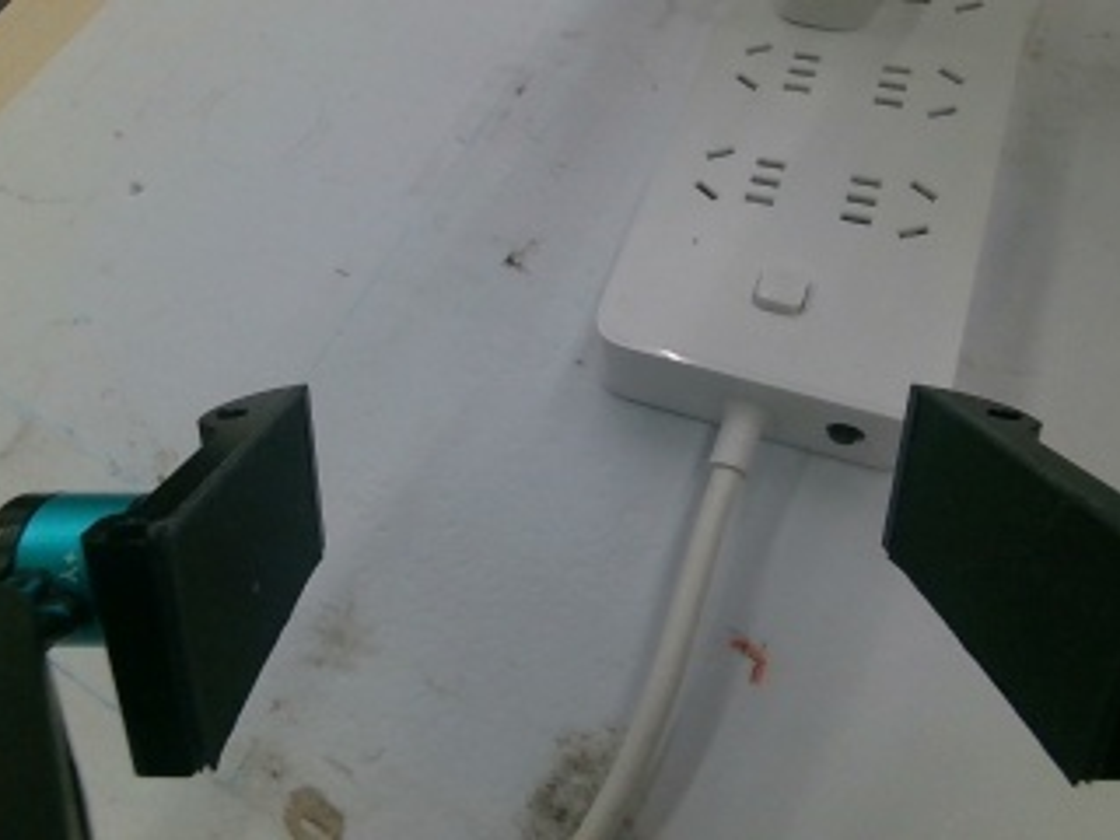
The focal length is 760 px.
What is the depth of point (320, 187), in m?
0.27
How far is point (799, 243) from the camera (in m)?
0.20
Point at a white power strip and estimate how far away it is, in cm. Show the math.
Pixel: (789, 288)
Edges: (662, 170), (980, 239)
Apparent size = √((980 − 662)² + (239 − 170)²) = 325 px
Physical size ≈ 8.3 cm
Depth = focal length × physical size / apparent size = 760 × 8.3 / 325 = 19.4 cm
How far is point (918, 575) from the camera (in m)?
0.10
